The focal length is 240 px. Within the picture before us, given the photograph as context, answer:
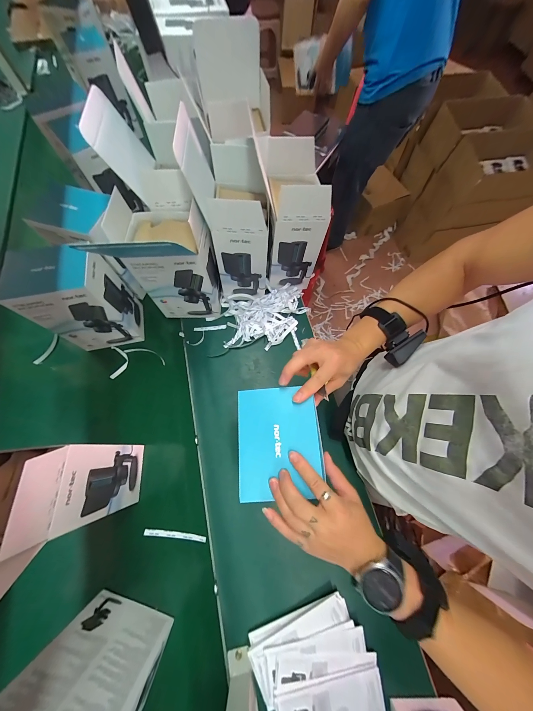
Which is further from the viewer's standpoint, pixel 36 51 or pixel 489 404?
pixel 36 51

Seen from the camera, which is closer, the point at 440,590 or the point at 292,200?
the point at 440,590

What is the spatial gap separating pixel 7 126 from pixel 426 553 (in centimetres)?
211.2

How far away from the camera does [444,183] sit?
1.315 meters

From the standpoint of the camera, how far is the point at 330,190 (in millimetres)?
435

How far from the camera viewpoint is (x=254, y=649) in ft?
1.367

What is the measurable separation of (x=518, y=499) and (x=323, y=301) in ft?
4.840

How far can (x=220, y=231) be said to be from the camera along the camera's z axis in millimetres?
464

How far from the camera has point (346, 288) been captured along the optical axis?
1.622 m

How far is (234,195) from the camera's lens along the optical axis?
0.525 meters

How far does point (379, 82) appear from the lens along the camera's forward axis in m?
0.809

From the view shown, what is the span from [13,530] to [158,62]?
100.5 centimetres

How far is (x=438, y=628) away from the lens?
0.249 metres

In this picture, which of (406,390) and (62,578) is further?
(62,578)

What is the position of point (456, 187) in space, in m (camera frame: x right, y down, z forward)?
(1.061, -0.936, 1.317)

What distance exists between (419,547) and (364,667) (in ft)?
1.153

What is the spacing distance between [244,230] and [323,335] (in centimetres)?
112.3

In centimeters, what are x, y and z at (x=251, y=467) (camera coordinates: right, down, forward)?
(-2.1, 15.4, 32.6)

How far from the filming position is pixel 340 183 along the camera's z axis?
1.175 meters

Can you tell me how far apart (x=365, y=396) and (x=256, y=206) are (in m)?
0.387

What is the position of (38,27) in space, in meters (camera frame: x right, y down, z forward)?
(-1.012, -1.455, 1.048)

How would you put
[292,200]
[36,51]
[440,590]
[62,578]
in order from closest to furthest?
[440,590] → [292,200] → [62,578] → [36,51]

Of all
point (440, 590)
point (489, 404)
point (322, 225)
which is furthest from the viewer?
point (322, 225)
